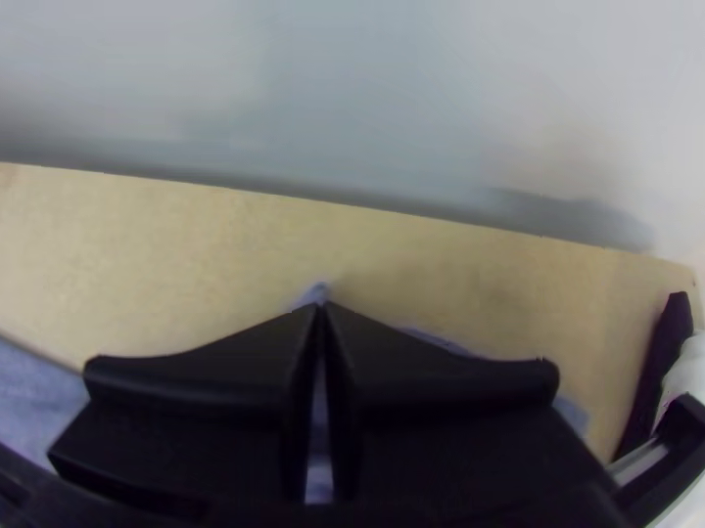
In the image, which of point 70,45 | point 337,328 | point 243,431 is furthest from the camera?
point 70,45

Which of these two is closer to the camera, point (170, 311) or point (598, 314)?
point (170, 311)

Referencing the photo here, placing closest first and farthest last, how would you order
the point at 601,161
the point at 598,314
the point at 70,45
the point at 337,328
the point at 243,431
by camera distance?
the point at 243,431
the point at 337,328
the point at 70,45
the point at 598,314
the point at 601,161

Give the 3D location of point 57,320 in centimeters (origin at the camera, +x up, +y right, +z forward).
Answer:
(-3.1, -13.0, 10.6)

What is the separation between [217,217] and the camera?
141mm

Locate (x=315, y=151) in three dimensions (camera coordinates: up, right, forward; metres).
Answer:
(0.067, -0.021, 0.190)

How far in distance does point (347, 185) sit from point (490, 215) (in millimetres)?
124

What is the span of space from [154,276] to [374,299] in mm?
95

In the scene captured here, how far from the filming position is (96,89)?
127 mm

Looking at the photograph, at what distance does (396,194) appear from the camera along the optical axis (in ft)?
0.76

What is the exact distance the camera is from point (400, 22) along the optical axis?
11.4cm

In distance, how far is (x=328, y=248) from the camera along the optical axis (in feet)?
0.48

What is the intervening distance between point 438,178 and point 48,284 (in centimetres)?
23.6

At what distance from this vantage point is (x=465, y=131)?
17.5 centimetres

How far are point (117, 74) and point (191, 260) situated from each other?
110mm

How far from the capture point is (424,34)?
0.392ft

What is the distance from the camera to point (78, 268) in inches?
4.59

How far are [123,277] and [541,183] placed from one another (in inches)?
10.62

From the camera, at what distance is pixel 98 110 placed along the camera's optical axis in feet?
0.46

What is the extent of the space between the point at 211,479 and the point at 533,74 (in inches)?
7.60

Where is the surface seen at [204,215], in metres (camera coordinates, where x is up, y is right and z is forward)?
(0.021, -0.066, 0.140)

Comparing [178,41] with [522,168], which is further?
[522,168]
